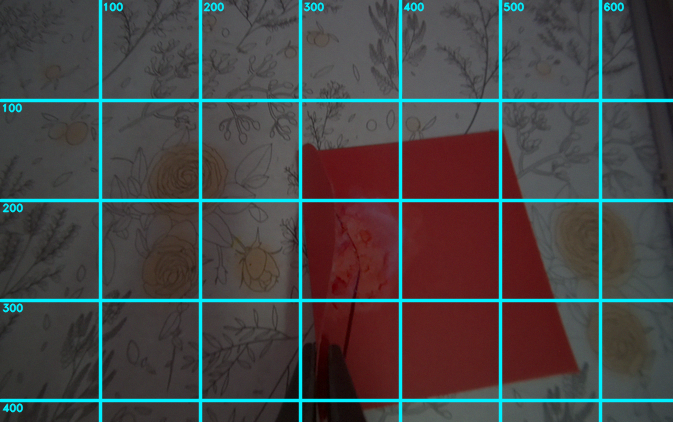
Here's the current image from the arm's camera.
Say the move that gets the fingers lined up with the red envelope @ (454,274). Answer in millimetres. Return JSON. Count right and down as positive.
{"right_mm": 58, "down_mm": -18}
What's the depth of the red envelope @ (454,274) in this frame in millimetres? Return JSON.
{"result_mm": 108}
